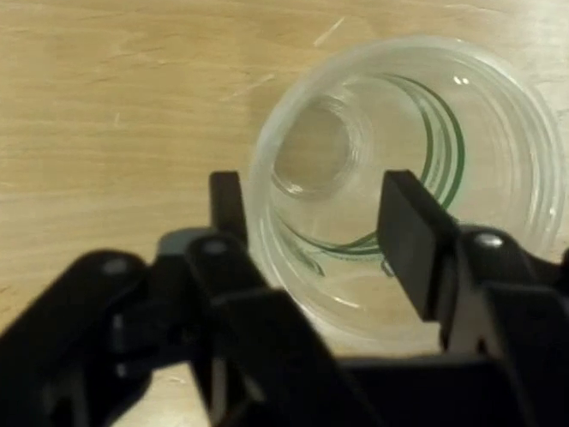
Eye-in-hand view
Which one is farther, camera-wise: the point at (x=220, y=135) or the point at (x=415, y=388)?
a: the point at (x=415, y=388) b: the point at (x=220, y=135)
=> b
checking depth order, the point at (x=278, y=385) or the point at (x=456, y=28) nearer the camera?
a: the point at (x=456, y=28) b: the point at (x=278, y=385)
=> b
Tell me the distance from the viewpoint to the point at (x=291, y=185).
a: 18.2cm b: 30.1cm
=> b
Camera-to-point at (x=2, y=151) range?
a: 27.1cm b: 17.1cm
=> a
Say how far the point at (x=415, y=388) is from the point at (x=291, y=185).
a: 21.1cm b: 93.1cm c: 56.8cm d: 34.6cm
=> a
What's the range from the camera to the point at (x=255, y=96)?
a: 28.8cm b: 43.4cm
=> a
